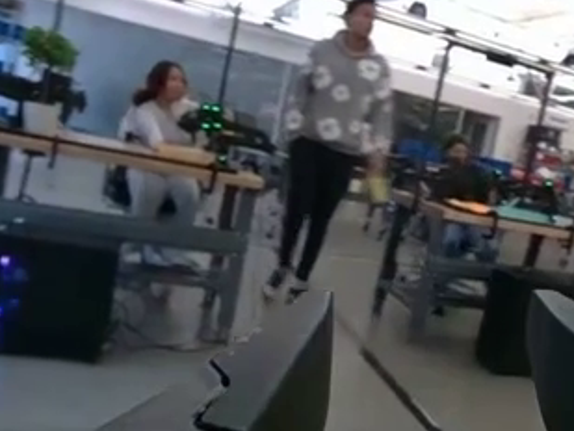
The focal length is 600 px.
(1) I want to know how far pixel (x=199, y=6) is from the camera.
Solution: Somewhere near 190.8 in.
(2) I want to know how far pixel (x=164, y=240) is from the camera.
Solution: Somewhere near 110.2 in.
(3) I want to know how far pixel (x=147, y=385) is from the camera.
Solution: Somewhere near 94.8 in.
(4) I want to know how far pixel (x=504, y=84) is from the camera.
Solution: Somewhere near 192.7 in.
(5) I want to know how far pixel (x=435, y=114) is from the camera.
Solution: Somewhere near 194.0 in.
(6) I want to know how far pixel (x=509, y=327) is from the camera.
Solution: Somewhere near 118.3 in.
